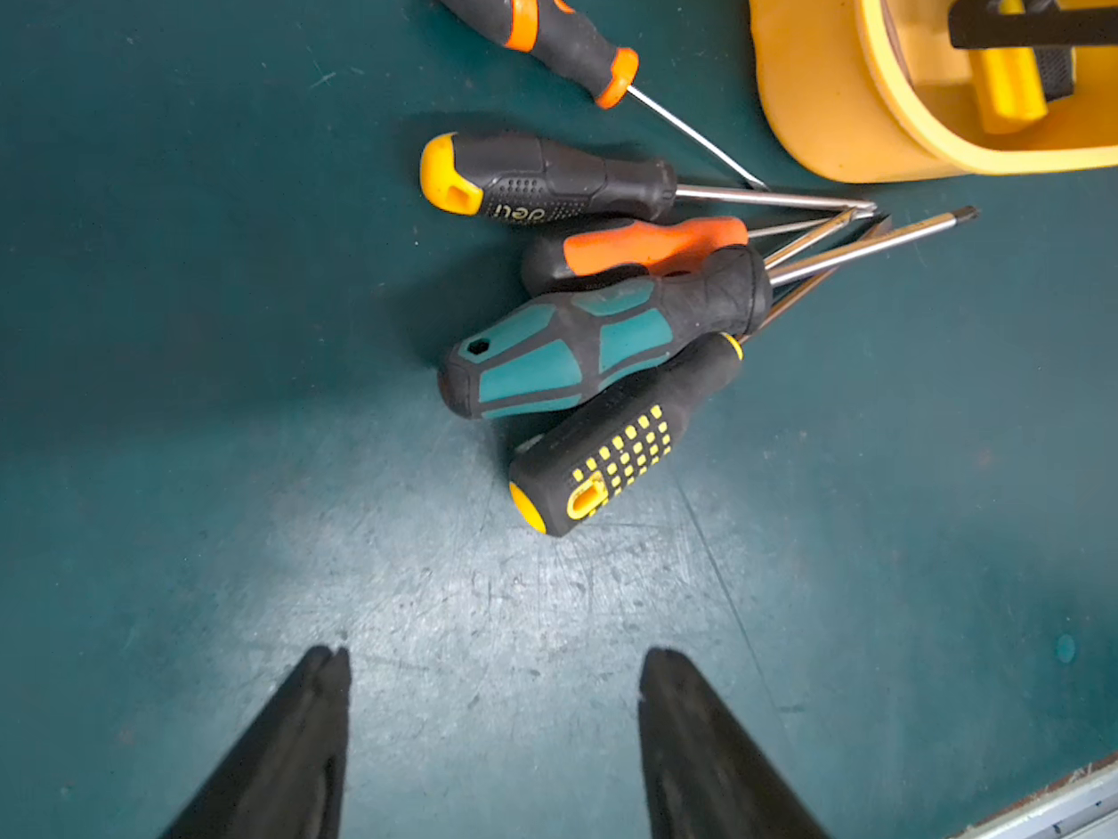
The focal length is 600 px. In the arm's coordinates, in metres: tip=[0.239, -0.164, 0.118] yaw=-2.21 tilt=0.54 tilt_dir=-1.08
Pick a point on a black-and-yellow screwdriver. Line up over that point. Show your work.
Black-and-yellow screwdriver: at (520, 179)
Where the gripper would land: (420, 518)
Offset right in the image ≈ 0.029 m
Offset up in the image ≈ 0.102 m
Image right, in the arm's axes = (cos(yaw), sin(yaw)) = (cos(-2.21), sin(-2.21)) = (-0.597, -0.803)
Image up, in the arm's axes = (-sin(yaw), cos(yaw)) = (0.803, -0.597)
Move = offset right * image right + offset up * image up = 0.029 * (-0.597, -0.803) + 0.102 * (0.803, -0.597) = (0.065, -0.084) m
New position = tip + move = (0.239, -0.164) + (0.065, -0.084) = (0.304, -0.248) m
Length of the move = sqrt(0.065^2 + (-0.084)^2) = 0.106 m
Lined up already (within 0.02 m)? 0.106 >= 0.02, so no
